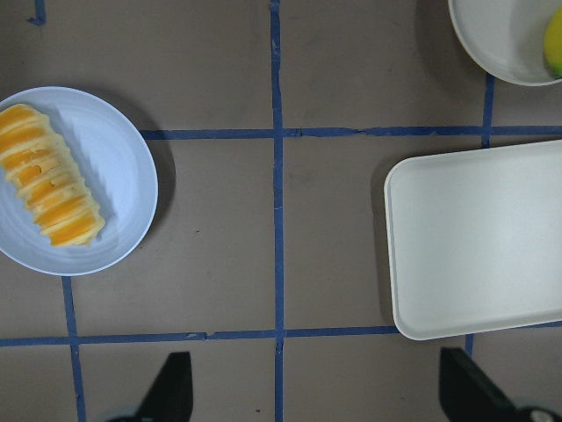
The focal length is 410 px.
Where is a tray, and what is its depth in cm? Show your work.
Pixel: (475, 215)
Edges: (471, 151), (486, 331)
Size in pixels = √((486 − 471)² + (331 − 151)²) = 181 px
Real size ≈ 22.4 cm
Distance from the camera = focal length × real size ÷ size in pixels = 410 × 22.4 ÷ 181 = 50.7 cm
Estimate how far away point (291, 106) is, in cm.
44.8
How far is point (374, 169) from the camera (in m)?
0.465
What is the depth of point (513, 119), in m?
0.463
